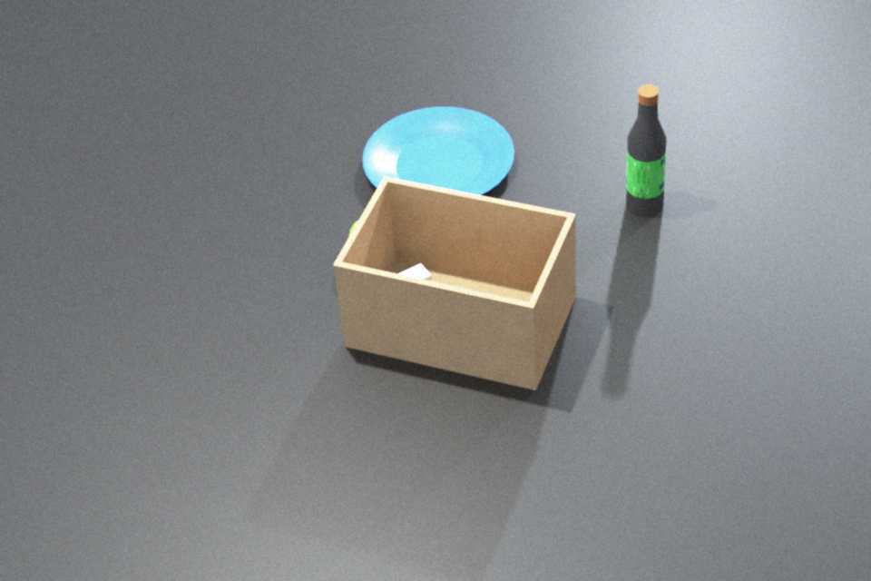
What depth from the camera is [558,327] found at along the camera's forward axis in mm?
2536

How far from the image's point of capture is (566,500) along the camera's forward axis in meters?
2.333

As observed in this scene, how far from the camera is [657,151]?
8.639ft

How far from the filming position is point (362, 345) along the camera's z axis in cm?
254.8

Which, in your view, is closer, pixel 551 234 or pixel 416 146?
pixel 551 234

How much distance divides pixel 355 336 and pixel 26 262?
0.583m

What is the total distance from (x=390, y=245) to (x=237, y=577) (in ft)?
2.011

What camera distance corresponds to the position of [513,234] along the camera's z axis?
2.550 metres

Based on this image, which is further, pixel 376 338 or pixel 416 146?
pixel 416 146

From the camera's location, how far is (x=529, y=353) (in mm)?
2428

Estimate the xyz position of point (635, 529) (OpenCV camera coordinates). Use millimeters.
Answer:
(268, 320, 2291)

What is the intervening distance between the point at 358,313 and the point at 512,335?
0.238 metres

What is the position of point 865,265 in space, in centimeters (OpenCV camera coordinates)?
(65.8, -3.8, 261.8)

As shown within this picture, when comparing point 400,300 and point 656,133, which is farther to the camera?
point 656,133

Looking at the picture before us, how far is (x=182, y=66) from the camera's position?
10.120 ft

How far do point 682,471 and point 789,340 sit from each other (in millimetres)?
299

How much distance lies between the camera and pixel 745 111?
114.08 inches

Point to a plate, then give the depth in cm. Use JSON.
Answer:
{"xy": [441, 150], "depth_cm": 286.8}
